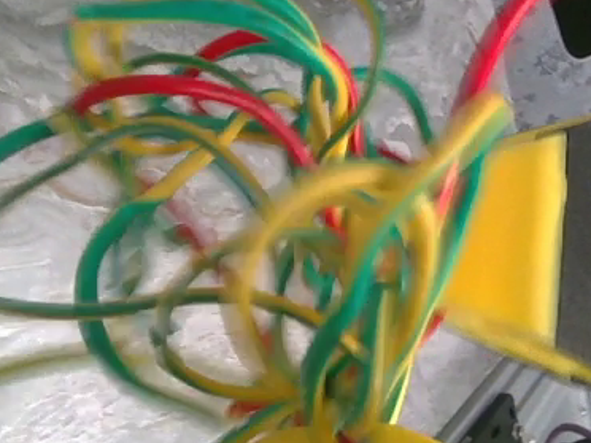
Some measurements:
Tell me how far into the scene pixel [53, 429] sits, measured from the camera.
Maybe 23.7 cm.
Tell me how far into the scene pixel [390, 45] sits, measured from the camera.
Maybe 44.3 cm.
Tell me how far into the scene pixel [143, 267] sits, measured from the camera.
Maybe 26.7 cm.
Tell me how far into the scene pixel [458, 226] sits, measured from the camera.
Maybe 9.9 cm.
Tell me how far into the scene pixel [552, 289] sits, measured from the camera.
Maybe 10.0 cm.
